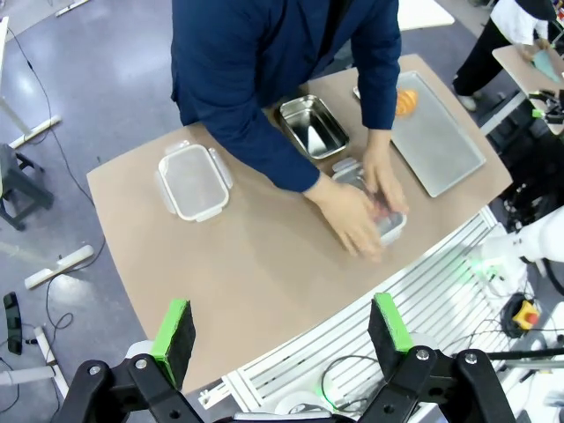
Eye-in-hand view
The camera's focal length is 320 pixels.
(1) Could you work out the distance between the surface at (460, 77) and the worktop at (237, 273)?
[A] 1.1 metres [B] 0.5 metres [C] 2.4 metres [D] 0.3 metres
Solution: C
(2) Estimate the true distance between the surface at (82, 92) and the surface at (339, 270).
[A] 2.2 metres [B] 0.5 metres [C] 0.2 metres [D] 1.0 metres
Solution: A
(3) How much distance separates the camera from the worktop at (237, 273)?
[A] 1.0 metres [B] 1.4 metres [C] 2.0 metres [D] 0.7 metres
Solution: D
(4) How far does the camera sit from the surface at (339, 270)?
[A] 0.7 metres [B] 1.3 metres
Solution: A
